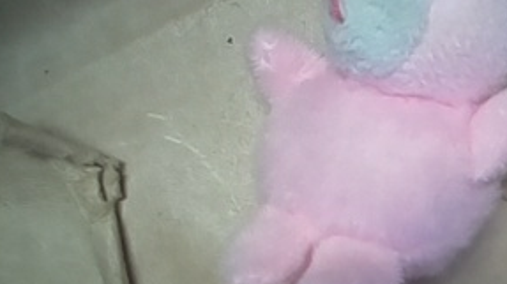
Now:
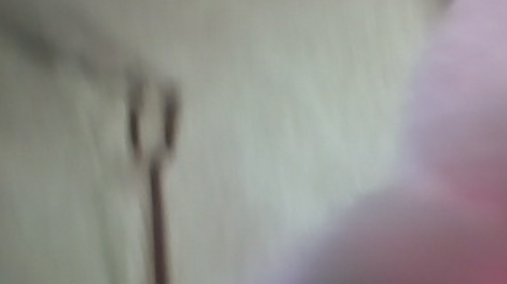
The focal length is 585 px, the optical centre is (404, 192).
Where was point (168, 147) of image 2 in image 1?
[123, 196]
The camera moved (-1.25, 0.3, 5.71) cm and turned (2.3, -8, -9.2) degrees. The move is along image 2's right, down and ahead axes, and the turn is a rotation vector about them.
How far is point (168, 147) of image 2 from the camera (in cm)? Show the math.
Match in image 1: (123, 196)
Lens distortion: small
With the camera's turn undone = (123, 196) rotated by (-2.3, 8, 9.2) degrees = (218, 182)
Shift in x = 218 − 168 = 50 px
Pixels from centre = 218 − 404 = -186 px
Depth = (focal length × move right − pixels from centre × move ahead) ÷ shift = (585 × (-1.25) − (-186) × 5.71) ÷ 50 = (-731.25 − (-1062.06)) ÷ 50 = 330.81 ÷ 50 = 6.6 cm
